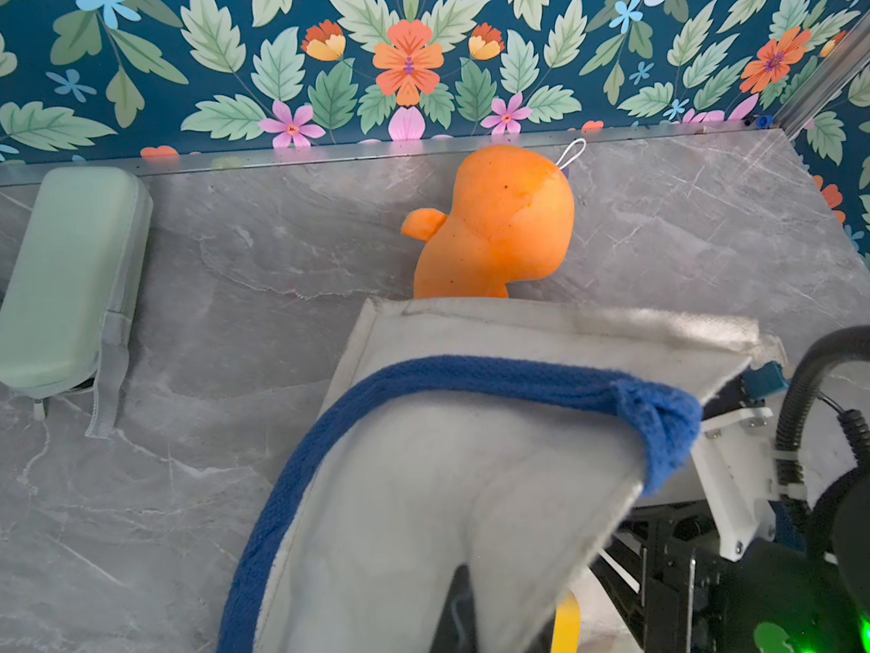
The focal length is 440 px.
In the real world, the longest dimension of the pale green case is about 18.9 cm.
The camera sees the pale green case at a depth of 32.5 cm.
